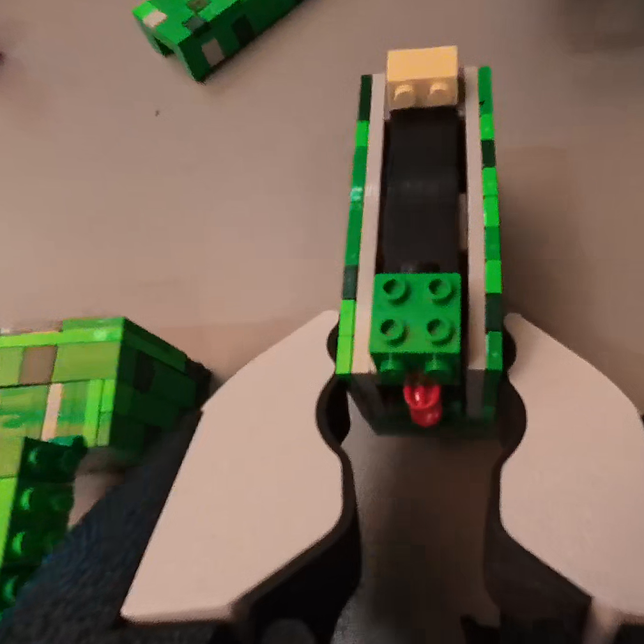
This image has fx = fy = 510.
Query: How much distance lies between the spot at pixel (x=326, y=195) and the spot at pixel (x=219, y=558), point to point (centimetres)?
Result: 15.3 centimetres
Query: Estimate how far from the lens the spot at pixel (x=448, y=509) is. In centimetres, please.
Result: 14.5 centimetres
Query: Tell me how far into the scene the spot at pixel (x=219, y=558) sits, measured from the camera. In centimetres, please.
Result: 7.0 centimetres
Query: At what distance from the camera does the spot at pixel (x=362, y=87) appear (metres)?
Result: 0.131 metres
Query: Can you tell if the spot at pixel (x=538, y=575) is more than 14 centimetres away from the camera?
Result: No
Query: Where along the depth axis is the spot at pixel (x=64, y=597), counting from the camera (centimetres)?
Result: 6.8 centimetres
